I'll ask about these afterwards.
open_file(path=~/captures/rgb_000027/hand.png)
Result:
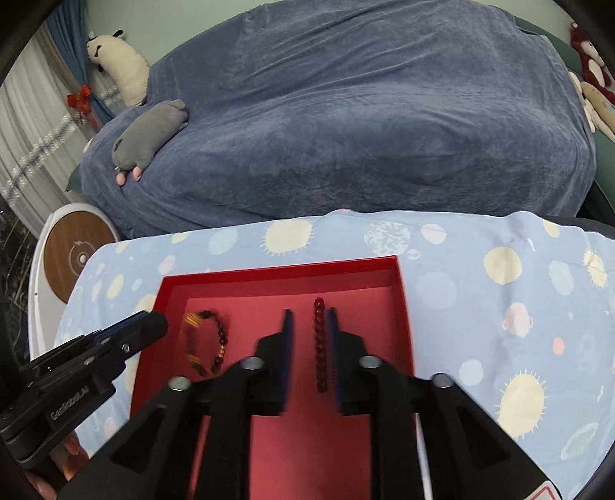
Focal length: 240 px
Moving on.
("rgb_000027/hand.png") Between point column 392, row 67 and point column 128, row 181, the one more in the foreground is point column 392, row 67.
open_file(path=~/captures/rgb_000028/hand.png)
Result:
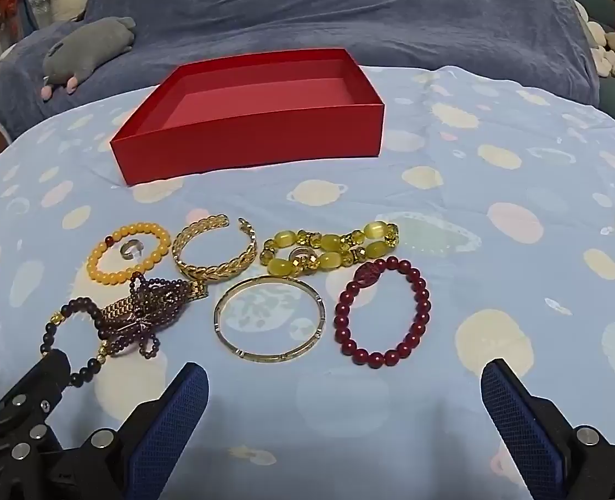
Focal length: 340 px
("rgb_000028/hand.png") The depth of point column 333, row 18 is 1014 mm.
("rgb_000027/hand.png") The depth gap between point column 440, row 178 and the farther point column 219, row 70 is 234 mm.
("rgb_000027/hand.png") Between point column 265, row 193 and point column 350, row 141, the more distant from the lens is point column 265, row 193.
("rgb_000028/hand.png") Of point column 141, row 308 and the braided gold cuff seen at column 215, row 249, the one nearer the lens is point column 141, row 308.
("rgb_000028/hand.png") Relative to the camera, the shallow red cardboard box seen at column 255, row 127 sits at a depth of 262 mm.
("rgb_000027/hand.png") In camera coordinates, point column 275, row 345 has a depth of 92 mm.
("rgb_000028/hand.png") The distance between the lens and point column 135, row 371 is 162 mm.
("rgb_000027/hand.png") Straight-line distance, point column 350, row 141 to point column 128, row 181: 918 mm.
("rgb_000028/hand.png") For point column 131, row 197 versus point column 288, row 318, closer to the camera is point column 288, row 318.
